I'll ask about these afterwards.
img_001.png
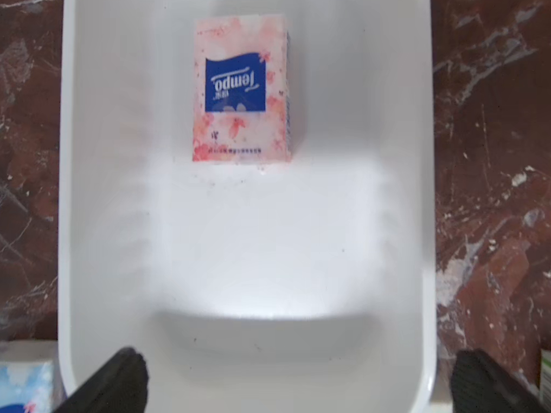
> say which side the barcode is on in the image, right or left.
right
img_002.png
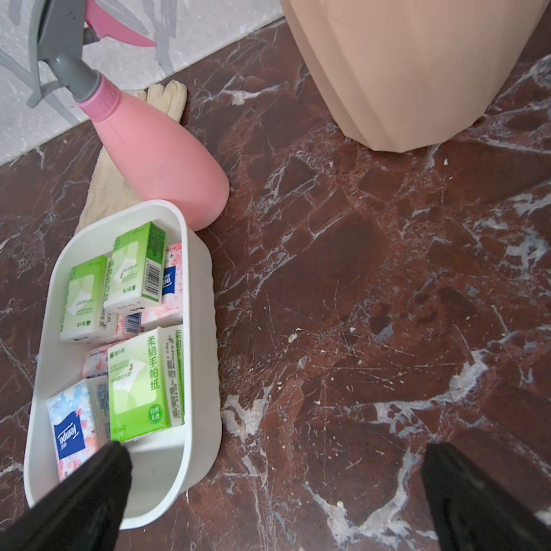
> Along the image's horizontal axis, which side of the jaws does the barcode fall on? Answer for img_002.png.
left
